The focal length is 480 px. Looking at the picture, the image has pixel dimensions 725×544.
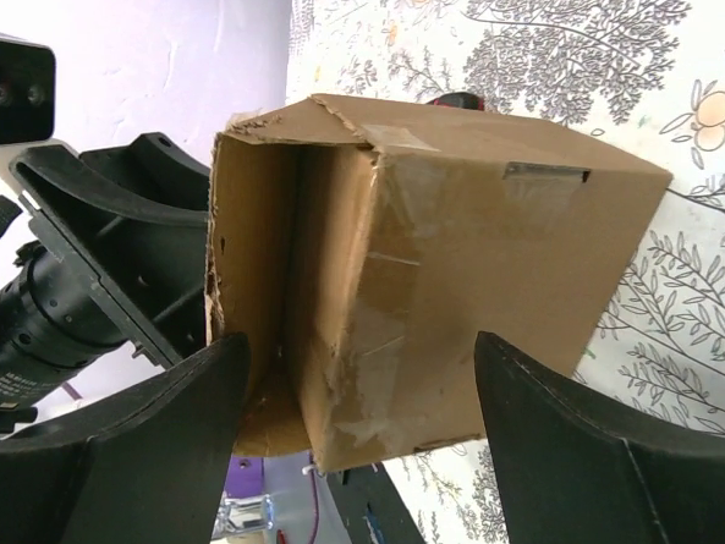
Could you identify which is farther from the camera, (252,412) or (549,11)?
(549,11)

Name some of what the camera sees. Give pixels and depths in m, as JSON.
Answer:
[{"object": "box", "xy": [463, 264], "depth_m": 0.131}]

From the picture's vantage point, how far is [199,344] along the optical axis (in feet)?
0.661

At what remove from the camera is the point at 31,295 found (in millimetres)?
219

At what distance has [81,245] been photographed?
175mm

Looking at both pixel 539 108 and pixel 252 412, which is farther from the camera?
pixel 539 108

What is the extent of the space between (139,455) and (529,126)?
159 millimetres

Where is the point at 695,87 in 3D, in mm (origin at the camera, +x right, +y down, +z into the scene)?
(98, -54, 140)

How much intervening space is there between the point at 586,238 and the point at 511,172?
4.1 cm

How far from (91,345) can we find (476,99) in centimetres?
22.1

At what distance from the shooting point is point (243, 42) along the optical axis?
642 mm

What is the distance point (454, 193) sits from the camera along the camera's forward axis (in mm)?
117

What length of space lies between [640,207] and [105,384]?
768mm

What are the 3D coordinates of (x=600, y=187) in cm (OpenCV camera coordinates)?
(6.7, -2.4, 13.5)

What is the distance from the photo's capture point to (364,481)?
402 millimetres

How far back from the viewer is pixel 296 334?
0.169 m

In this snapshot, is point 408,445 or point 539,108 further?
point 539,108

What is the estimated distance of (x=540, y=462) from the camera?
9.3cm
